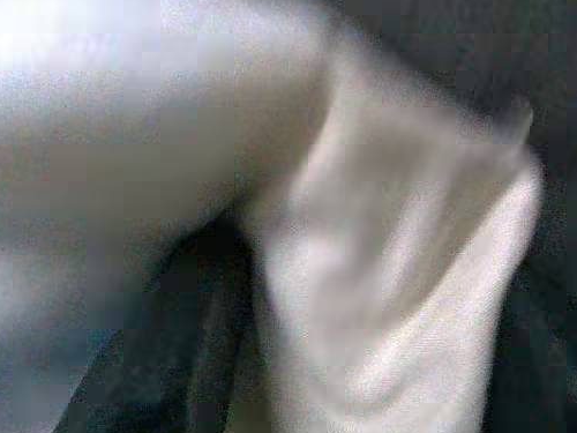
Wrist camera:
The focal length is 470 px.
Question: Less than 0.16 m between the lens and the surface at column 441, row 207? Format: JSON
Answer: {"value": true}

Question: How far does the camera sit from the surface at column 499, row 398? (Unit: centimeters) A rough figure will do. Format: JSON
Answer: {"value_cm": 7}

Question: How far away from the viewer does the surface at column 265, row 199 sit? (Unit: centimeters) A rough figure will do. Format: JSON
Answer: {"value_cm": 7}

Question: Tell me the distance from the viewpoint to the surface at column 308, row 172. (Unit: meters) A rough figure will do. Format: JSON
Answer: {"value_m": 0.07}

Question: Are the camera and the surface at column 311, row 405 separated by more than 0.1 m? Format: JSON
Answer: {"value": false}

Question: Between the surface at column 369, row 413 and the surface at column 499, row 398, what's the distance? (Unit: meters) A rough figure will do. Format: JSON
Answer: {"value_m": 0.02}

